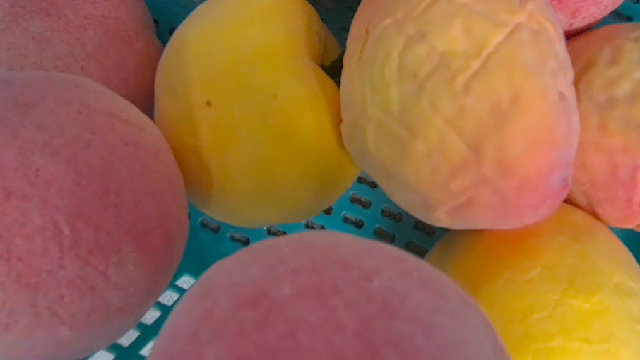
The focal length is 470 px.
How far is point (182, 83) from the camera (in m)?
0.15
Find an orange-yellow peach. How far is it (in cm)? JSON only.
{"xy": [458, 78], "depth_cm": 11.1}
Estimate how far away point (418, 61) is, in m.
0.12
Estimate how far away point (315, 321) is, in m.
0.07
